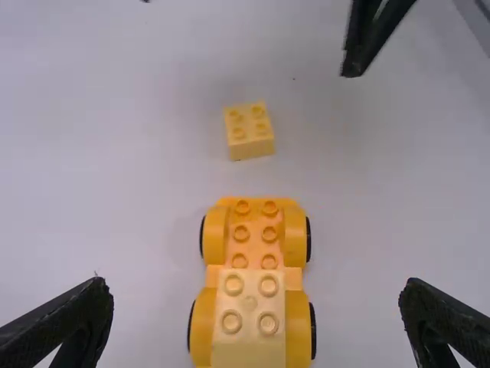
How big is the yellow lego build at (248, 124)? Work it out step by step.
Actual span ≈ 3.9 cm
Edge pixels: (245, 104), (253, 157)
Span in the image = √((253 - 245)² + (157 - 104)²) = 54 px
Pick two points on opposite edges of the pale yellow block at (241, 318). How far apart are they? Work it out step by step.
Actual span ≈ 3.1 cm
Edge pixels: (214, 318), (285, 318)
Span in the image = 285 - 214 = 71 px
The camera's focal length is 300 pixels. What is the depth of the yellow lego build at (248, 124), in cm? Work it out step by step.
Depth = focal length × actual span / span in the image = 300 × 3.9 / 54 = 21.7 cm
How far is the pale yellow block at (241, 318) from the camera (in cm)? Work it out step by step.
Depth = focal length × actual span / span in the image = 300 × 3.1 / 71 = 13.1 cm
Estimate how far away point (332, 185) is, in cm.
20.6
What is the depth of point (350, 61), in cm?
14.6
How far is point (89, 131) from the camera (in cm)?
24.1
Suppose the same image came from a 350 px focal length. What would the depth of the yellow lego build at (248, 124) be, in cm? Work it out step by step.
Depth = focal length × actual span / span in the image = 350 × 3.9 / 54 = 25.3 cm
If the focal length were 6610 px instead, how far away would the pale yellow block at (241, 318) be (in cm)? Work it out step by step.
Depth = focal length × actual span / span in the image = 6610 × 3.1 / 71 = 288.6 cm
